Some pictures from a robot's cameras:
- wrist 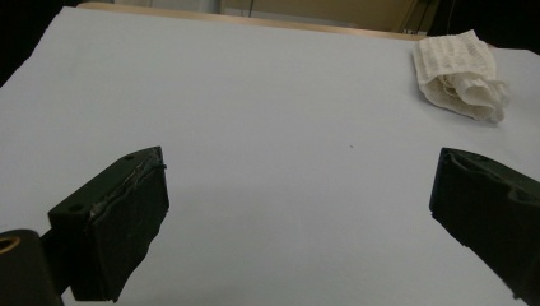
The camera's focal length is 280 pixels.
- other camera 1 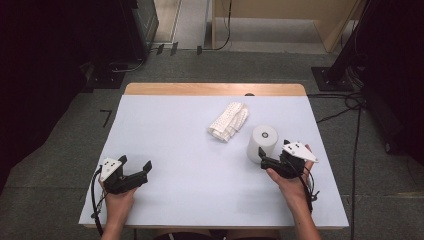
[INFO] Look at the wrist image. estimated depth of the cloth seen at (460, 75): 28 cm
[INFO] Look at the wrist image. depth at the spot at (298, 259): 15 cm
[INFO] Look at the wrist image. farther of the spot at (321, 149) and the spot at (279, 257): the spot at (321, 149)
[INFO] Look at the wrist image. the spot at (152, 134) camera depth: 19 cm
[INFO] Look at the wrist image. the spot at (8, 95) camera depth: 19 cm
